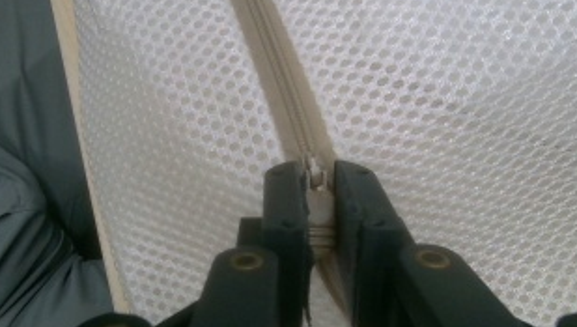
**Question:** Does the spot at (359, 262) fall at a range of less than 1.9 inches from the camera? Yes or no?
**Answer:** no

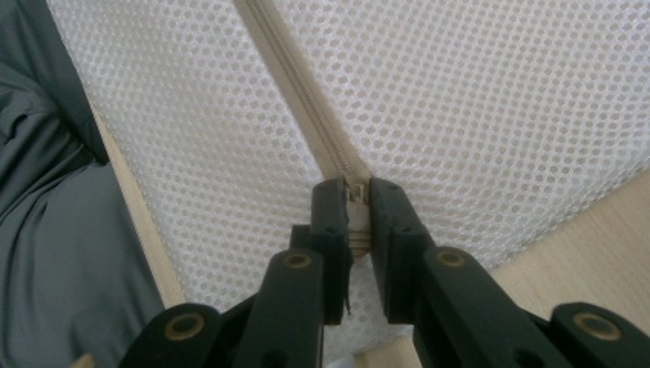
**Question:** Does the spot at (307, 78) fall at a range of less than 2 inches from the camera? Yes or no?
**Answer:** no

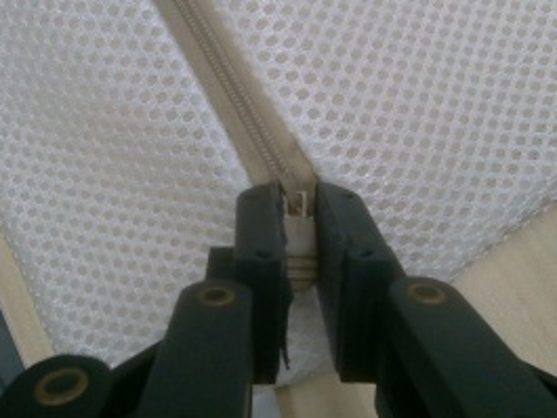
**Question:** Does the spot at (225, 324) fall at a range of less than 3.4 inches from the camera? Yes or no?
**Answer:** yes

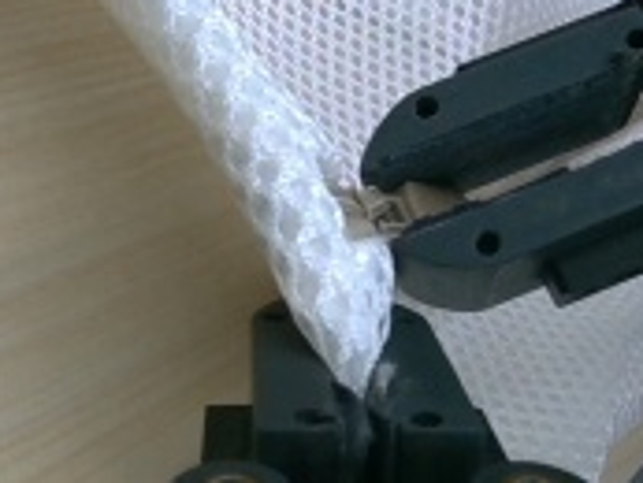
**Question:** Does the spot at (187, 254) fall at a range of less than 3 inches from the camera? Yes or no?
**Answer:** no

